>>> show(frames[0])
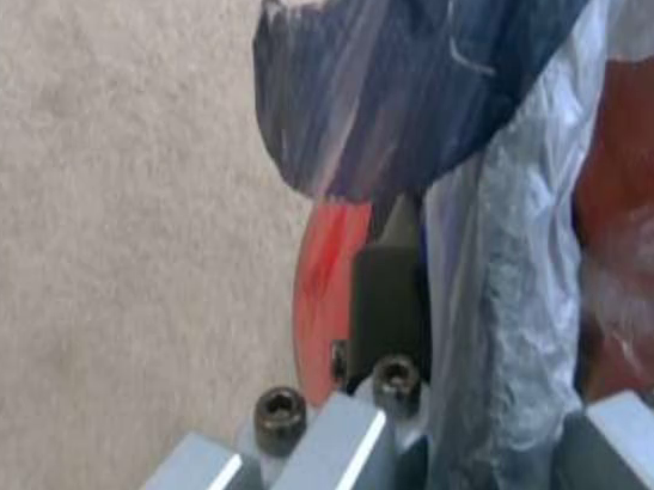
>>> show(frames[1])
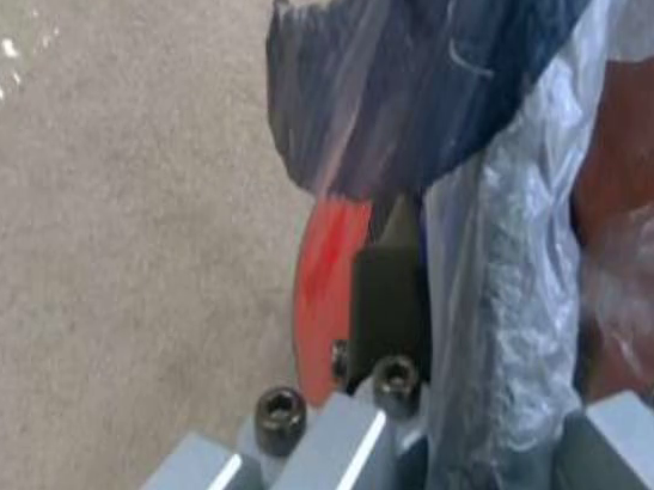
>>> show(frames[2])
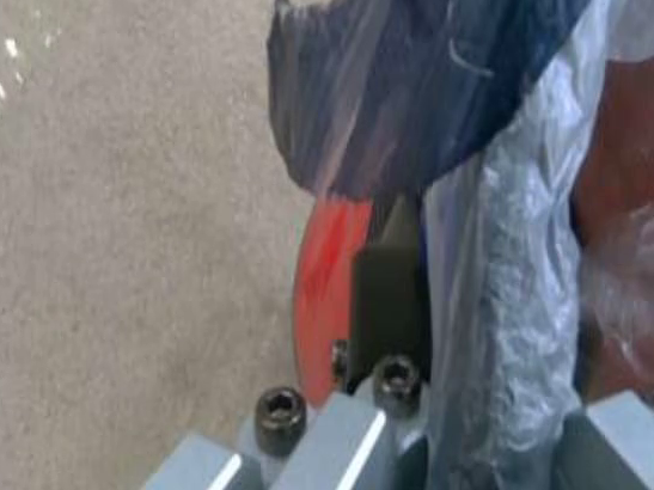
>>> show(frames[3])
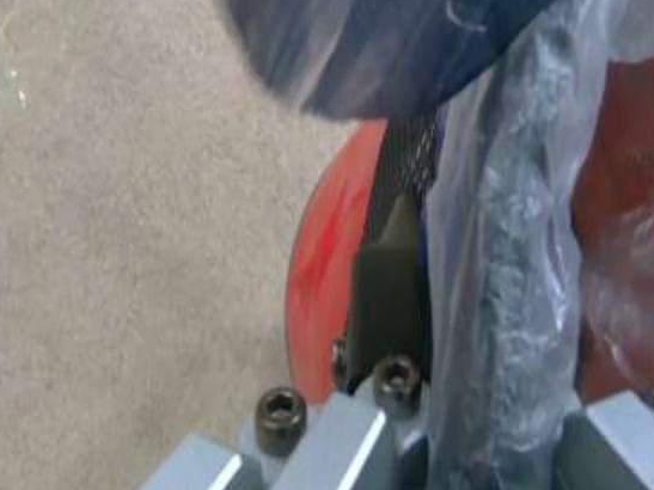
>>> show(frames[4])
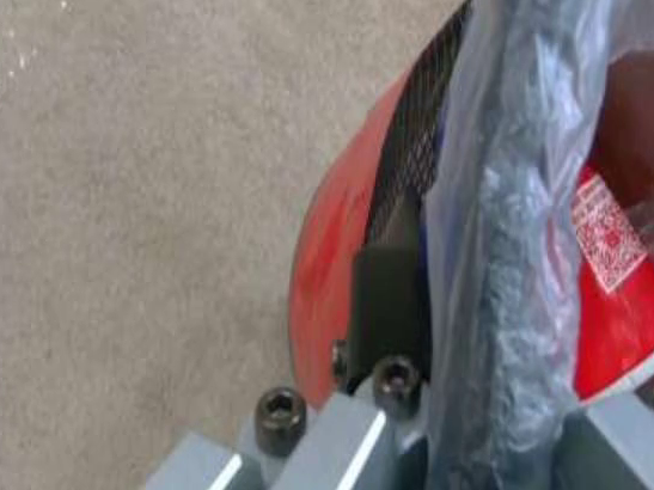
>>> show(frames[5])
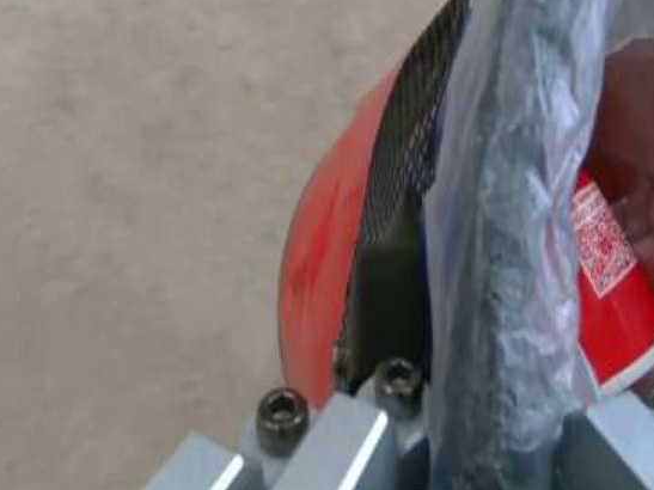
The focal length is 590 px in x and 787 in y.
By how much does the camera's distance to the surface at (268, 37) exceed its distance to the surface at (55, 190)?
8.5 cm.

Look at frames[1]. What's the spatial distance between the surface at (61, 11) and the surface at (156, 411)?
21.0 cm.

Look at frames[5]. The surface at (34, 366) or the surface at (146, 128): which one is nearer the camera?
The surface at (34, 366).

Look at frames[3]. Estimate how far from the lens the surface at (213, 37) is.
45.5 cm.

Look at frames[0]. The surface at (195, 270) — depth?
43.5 cm.

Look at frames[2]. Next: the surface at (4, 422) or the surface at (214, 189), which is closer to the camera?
The surface at (4, 422).

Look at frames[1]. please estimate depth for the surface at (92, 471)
36.1 cm.

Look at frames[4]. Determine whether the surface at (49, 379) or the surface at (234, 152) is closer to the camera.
The surface at (49, 379).

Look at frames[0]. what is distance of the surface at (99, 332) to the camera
40.5 cm.

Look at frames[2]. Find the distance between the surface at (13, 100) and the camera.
38.6 cm.

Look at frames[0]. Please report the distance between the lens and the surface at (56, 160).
42.1 cm.

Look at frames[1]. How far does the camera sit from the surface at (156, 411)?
37.6 cm.

